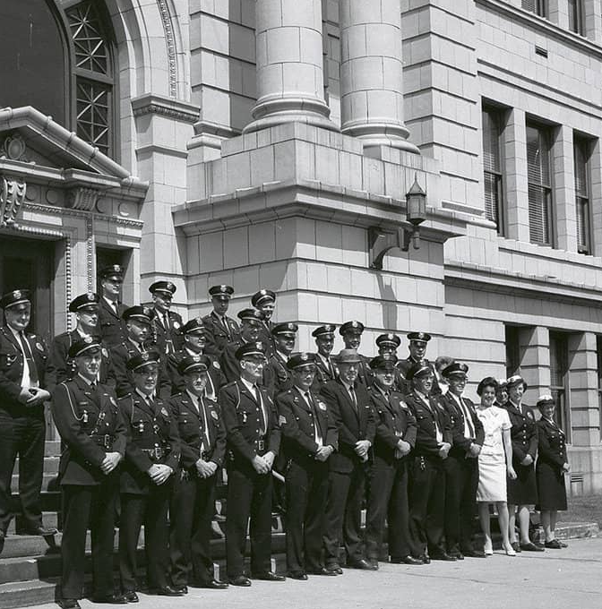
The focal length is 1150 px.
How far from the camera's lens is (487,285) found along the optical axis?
23579 mm

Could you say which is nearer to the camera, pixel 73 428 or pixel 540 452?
pixel 73 428

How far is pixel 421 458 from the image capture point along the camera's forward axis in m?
13.6

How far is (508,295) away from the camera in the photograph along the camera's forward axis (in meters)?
24.5

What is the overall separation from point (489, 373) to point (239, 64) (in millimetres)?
8007

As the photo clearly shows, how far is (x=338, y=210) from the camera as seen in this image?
1775 cm

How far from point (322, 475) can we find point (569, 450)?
15417 mm

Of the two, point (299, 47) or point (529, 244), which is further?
point (529, 244)

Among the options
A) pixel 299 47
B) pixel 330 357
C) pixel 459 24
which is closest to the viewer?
pixel 330 357

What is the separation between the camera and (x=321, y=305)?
17.6 m

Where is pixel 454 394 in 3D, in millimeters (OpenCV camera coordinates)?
(1908, 1119, 14239)

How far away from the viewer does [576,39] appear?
27756 mm

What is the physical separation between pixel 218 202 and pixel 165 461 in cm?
821

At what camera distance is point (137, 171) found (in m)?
19.0

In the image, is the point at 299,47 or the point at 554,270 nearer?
the point at 299,47

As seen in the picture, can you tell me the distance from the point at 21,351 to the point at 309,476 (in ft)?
10.9

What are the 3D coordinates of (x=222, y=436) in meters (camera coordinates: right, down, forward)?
(-0.78, 1.32, 11.41)

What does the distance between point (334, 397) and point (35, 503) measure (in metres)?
3.50

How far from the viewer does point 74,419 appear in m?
10.0

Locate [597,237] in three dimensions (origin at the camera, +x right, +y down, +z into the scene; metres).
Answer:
(7.25, -1.63, 28.28)

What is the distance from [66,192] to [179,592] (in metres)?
8.70

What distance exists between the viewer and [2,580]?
1022 cm

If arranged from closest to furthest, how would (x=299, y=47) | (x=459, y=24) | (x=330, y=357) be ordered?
1. (x=330, y=357)
2. (x=299, y=47)
3. (x=459, y=24)
